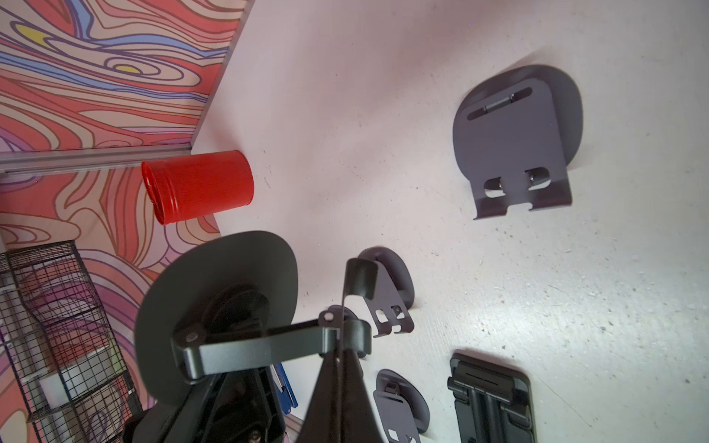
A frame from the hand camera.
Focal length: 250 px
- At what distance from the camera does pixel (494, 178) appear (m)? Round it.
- around 0.21m
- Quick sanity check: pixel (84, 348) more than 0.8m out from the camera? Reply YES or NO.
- NO
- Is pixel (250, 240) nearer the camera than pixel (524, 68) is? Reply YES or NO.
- YES
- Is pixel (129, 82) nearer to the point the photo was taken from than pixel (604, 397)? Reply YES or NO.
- NO
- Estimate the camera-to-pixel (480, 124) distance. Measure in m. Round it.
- around 0.20m
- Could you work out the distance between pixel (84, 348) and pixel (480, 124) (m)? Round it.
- around 0.77m
